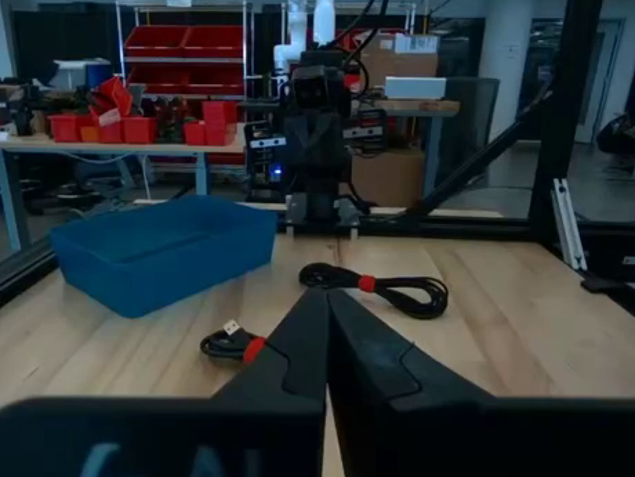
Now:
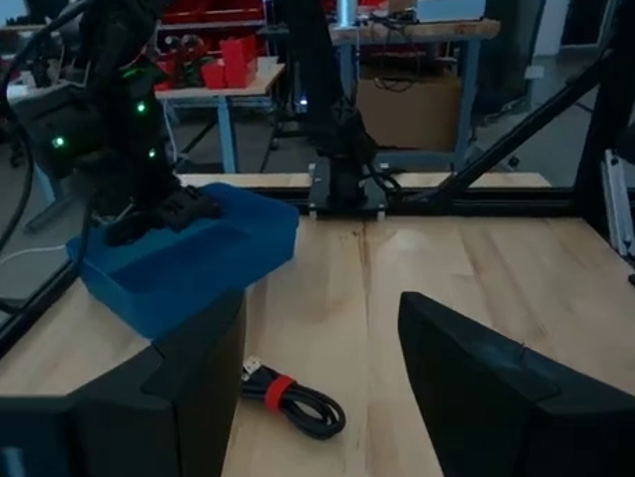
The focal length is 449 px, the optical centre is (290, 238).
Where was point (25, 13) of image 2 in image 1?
[12, 75]
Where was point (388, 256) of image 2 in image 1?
[361, 264]
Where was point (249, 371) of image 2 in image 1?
[228, 332]
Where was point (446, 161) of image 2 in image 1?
hidden
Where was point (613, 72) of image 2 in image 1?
[555, 110]
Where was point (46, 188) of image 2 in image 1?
[12, 238]
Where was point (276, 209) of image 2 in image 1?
[255, 213]
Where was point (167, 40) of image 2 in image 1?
[152, 100]
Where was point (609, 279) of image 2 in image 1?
[564, 285]
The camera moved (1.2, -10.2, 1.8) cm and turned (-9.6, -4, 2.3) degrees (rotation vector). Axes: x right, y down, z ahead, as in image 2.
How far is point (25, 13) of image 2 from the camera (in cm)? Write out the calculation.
In image 1: (12, 75)
Lens distortion: small
With the camera's turn undone = (12, 75) rotated by (9.6, 4, -2.3) degrees = (27, 4)
Shift in y = 4 - 13 = -9 px, too small to triangulate
Depth ≈ 434.6 cm
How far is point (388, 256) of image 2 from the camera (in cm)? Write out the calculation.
In image 1: (361, 264)
Lens distortion: small
With the camera's turn undone = (361, 264) rotated by (9.6, 4, -2.3) degrees = (394, 185)
Shift in y = 185 - 256 = -71 px
Pixels from centre = 185 - 238 = -53 px
Depth = (focal length × move down - pixels from centre × move ahead) / shift = (449 × (-10.2) - (-53) × 1.8) / (-71) = (-4579.8 - (-95.4)) / (-71) = -4484.4 / (-71) = 63.2 cm
